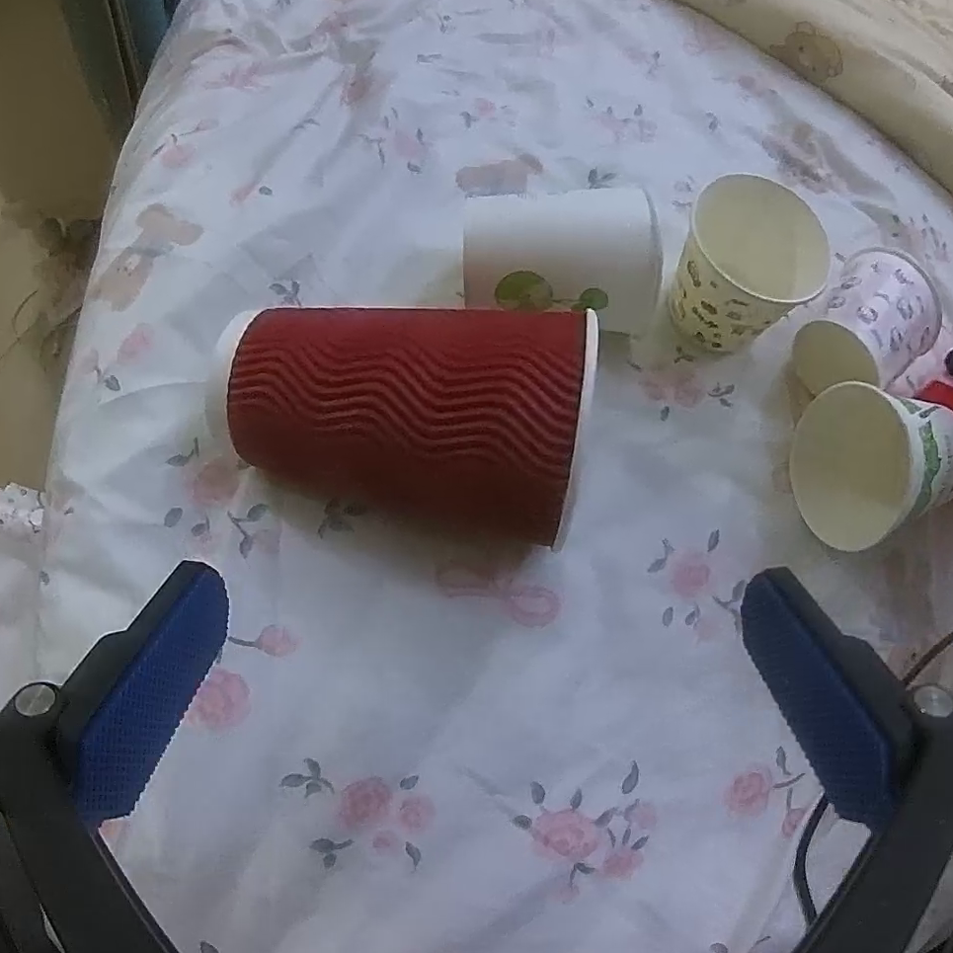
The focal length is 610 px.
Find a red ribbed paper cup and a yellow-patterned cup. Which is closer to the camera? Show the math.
Red ribbed paper cup: pixel (448, 419), depth ≈ 17.9 cm
Yellow-patterned cup: pixel (755, 259), depth ≈ 24.1 cm
Comparison: 17.9 < 24.1
Closer: red ribbed paper cup
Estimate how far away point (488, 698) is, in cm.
19.9
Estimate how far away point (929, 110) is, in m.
0.359
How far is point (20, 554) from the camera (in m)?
0.466
